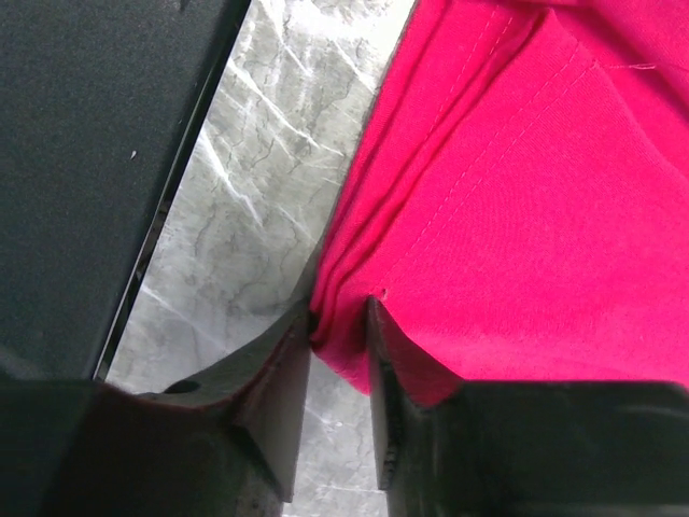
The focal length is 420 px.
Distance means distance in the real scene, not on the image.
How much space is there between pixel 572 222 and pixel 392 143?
0.072 meters

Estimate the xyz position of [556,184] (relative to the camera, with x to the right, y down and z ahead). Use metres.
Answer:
(0.069, -0.024, 0.142)

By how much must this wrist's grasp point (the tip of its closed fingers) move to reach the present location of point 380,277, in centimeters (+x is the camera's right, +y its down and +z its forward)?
(1.5, -1.1, -0.5)

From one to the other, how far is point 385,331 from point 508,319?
0.227 ft

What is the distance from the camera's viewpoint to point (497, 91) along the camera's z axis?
0.407 ft

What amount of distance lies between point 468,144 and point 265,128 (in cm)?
6.2

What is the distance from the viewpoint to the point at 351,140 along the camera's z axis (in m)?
0.130

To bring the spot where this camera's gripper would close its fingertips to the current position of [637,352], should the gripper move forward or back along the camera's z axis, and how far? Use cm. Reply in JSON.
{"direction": "forward", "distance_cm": 2.5}

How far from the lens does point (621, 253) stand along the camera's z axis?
0.158 metres

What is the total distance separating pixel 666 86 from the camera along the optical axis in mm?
132

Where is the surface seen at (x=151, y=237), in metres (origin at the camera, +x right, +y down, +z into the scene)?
(-0.062, -0.006, 0.130)

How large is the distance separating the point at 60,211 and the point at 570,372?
0.192 metres

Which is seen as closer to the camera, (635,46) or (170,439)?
(170,439)

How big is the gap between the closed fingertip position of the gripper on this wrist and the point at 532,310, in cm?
7.4

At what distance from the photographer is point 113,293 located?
5.30 inches

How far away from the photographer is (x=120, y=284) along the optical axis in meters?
0.134

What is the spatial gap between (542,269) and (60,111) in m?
0.158

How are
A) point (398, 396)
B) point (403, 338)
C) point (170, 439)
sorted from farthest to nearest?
point (403, 338)
point (398, 396)
point (170, 439)

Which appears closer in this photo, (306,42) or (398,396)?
(398,396)

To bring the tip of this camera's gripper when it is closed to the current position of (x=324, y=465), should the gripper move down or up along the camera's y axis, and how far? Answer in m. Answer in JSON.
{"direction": "down", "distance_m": 0.075}

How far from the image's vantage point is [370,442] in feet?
0.613

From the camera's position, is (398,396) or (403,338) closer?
(398,396)

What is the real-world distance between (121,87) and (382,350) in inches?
3.77

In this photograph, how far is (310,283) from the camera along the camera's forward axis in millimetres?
148

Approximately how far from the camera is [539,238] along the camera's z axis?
0.490 ft

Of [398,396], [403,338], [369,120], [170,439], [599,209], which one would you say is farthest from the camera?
[599,209]

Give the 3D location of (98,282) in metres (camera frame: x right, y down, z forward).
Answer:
(-0.080, 0.008, 0.132)
